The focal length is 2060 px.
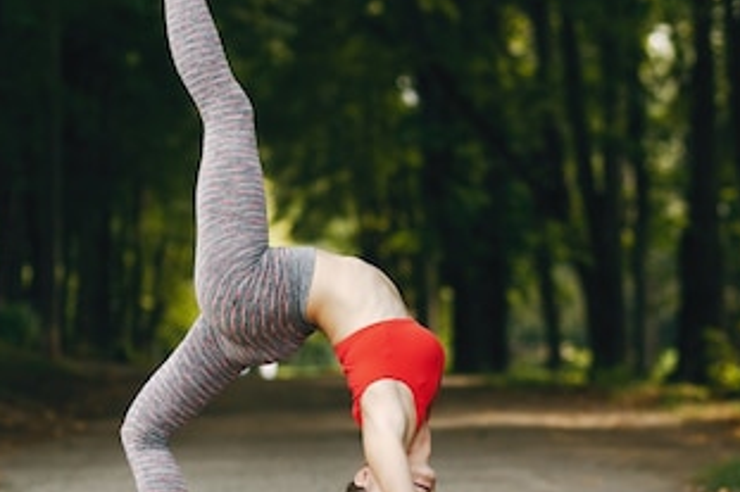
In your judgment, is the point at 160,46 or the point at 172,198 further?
the point at 172,198

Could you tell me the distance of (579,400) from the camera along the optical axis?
26.9 metres

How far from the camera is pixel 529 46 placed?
4028cm

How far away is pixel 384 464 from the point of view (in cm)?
636

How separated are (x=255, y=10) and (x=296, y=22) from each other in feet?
3.80

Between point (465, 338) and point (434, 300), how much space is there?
323cm

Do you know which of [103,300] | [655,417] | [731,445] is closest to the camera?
[731,445]

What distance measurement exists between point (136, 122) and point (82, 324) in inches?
176

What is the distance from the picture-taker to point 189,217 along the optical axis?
5419 cm

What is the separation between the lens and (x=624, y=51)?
31.8 m

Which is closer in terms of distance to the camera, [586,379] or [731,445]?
[731,445]

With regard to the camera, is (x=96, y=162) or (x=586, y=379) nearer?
(x=586, y=379)

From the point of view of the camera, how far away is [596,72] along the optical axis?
1334 inches

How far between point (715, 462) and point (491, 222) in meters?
21.8

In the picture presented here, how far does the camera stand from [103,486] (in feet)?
47.2

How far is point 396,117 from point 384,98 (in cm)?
85

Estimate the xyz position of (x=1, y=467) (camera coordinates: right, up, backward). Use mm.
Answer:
(-2914, -1748, -16220)

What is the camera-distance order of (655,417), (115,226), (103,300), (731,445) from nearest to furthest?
(731,445) → (655,417) → (103,300) → (115,226)

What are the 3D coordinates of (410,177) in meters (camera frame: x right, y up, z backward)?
(0.87, 1.48, -44.32)

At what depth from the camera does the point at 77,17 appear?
1353 inches

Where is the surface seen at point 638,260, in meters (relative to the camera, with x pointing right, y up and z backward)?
(5.11, -0.27, -39.27)

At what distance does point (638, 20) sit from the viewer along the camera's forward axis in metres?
30.4

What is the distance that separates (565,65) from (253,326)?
24.4 meters
